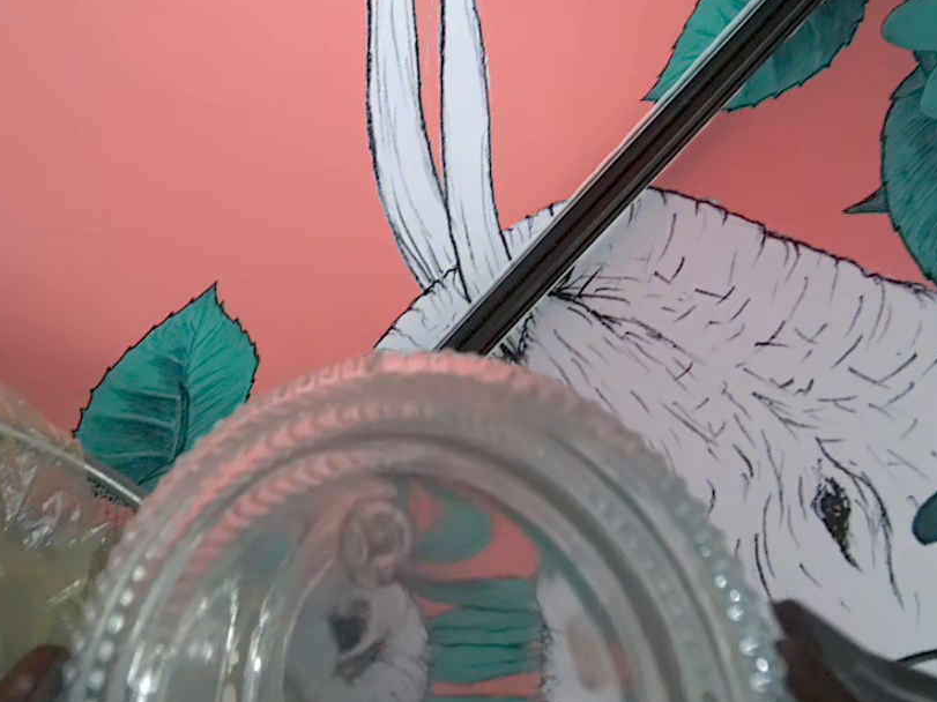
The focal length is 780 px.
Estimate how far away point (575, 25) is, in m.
0.645
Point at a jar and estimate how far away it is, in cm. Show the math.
Pixel: (291, 689)
Opposite edges: (75, 655), (776, 655)
Apparent size = 776 - 75 = 701 px
Physical size ≈ 7.1 cm
Depth = focal length × physical size / apparent size = 780 × 7.1 / 701 = 7.9 cm
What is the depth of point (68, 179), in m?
0.468
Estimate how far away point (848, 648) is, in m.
0.090
